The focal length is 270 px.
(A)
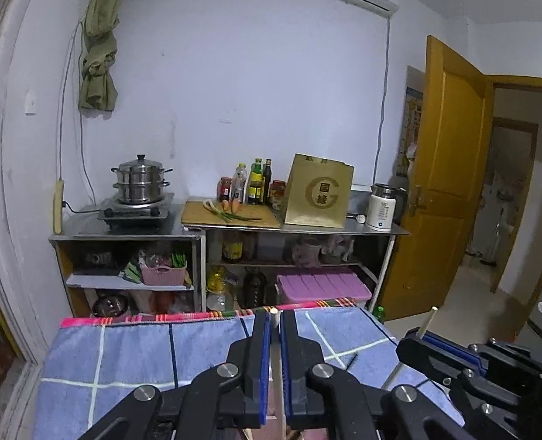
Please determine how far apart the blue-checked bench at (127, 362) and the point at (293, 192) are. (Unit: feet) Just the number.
3.2

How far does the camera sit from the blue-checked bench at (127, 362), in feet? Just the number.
1.3

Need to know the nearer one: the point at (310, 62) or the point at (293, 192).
point at (293, 192)

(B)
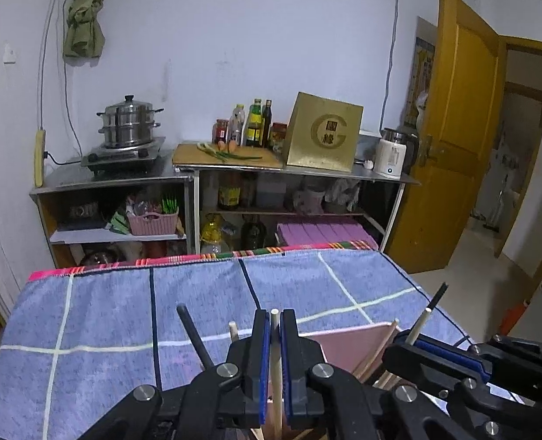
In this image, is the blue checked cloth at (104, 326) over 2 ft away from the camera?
No

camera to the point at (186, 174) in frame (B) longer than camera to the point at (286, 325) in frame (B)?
Yes

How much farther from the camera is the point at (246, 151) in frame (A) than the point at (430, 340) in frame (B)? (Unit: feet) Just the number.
4.6

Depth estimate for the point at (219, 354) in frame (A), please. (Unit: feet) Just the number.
1.6

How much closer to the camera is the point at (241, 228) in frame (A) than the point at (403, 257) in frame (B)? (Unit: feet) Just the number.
1.5

